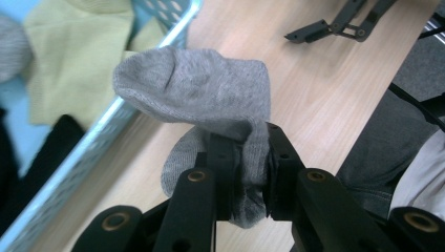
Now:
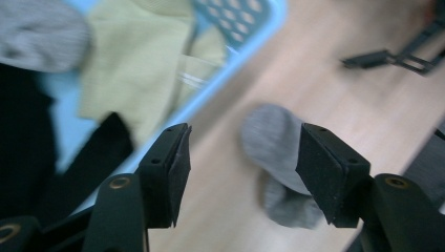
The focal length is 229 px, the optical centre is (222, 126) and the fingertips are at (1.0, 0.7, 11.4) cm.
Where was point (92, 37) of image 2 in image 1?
[30, 43]
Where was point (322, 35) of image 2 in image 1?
[266, 13]
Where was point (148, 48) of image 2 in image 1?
[90, 48]
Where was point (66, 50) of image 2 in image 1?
[3, 59]
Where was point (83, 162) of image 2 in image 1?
[41, 166]
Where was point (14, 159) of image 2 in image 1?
out of view
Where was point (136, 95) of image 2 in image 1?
[86, 95]
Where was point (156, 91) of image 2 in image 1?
[104, 89]
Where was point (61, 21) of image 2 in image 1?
out of view
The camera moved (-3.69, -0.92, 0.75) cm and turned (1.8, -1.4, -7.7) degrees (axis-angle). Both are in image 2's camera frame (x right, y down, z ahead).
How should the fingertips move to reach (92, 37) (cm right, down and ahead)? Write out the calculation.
Match in image 1: (30, 43)
Lens distortion: small
Without the rotation = (30, 43) rotated by (-1.8, 1.4, 7.7) degrees = (53, 29)
Parallax in x = 53 - 92 = -39 px
Pixels from centre = 53 - 222 = -169 px
Depth = (focal length · move right - pixels from centre · move ahead) / parallax = (229 · (-3.69) - (-169) · 0.75) / (-39) = (-845.01 - (-126.75)) / (-39) = -718.26 / (-39) = 18.4 cm
Right of the camera ≈ -10.6 cm
Down from the camera ≈ -7.2 cm
Offset = (right, down, depth) - fingertips = (-10.6, -7.2, 18.4) - (1.0, 0.7, 11.4) = (-11.6, -7.9, 7.0) cm
Would the fingertips close on that exact spot? no
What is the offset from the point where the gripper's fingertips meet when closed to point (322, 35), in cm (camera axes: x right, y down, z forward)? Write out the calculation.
Match in image 1: (266, 13)
Lens distortion: small
Without the rotation = (266, 13) rotated by (-1.8, 1.4, 7.7) degrees = (285, 28)
Parallax in x = 285 - 322 = -37 px
Pixels from centre = 285 - 222 = 63 px
Depth = (focal length · move right - pixels from centre · move ahead) / parallax = (229 · (-3.69) - 63 · 0.75) / (-37) = (-845.01 - 47.25) / (-37) = -892.26 / (-37) = 24.1 cm
Right of the camera = (x - centre x) · depth / focal length = (322 - 222) · 24.1 / 229 = 10.5 cm
Down from the camera = (y - centre y) · depth / focal length = (35 - 126) · 24.1 / 229 = -9.6 cm
Offset = (right, down, depth) - fingertips = (10.5, -9.6, 24.1) - (1.0, 0.7, 11.4) = (9.5, -10.3, 12.7) cm
Would the fingertips close on that exact spot? no
